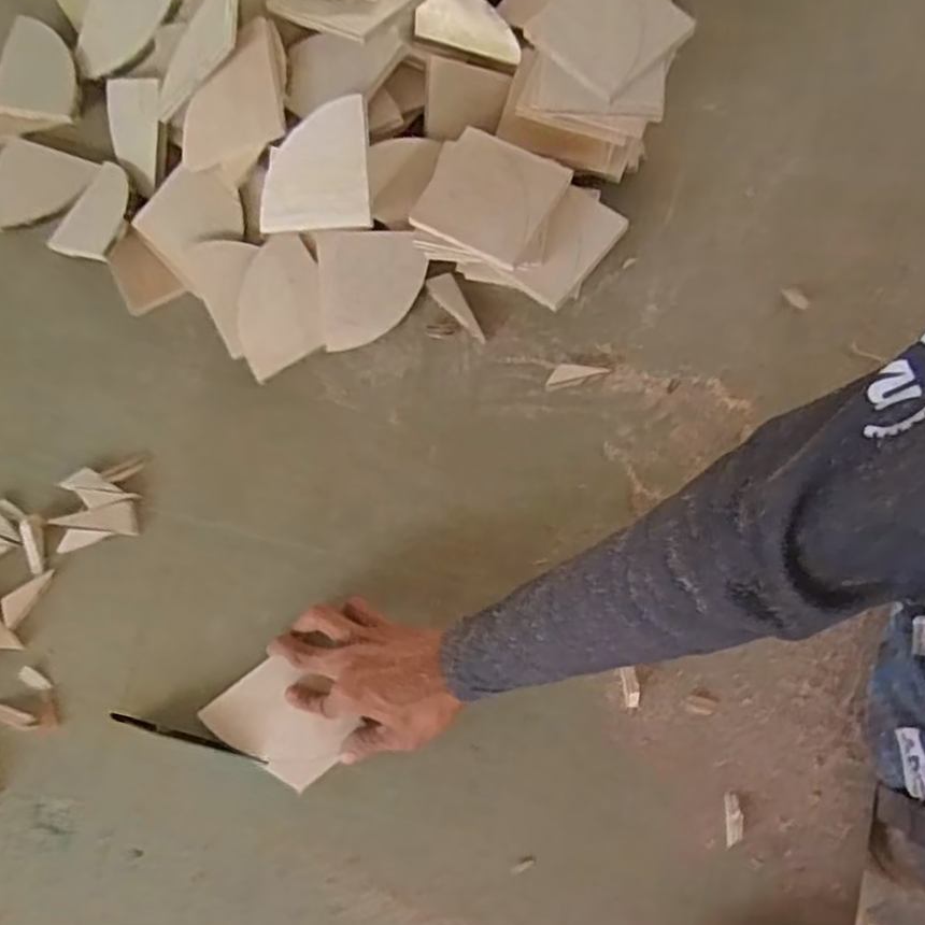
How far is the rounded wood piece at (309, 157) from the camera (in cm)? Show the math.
Opposite edges: (339, 98), (338, 231)
Physical size ≈ 11.2 cm
Apparent size = √((339 - 338)² + (231 - 98)²) = 133 px
Focal length ≈ 750 px
Depth = focal length · physical size / apparent size = 750 · 11.2 / 133 = 63.2 cm
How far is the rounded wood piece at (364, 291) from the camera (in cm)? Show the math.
Opposite edges: (359, 231), (359, 349)
Physical size ≈ 10.5 cm
Apparent size = 349 - 231 = 118 px
Depth = focal length · physical size / apparent size = 750 · 10.5 / 118 = 66.7 cm
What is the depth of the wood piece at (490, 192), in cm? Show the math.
Opposite edges: (432, 172), (546, 229)
Physical size ≈ 10.6 cm
Apparent size = √((546 - 432)² + (229 - 172)²) = 127 px
Depth = focal length · physical size / apparent size = 750 · 10.6 / 127 = 62.6 cm
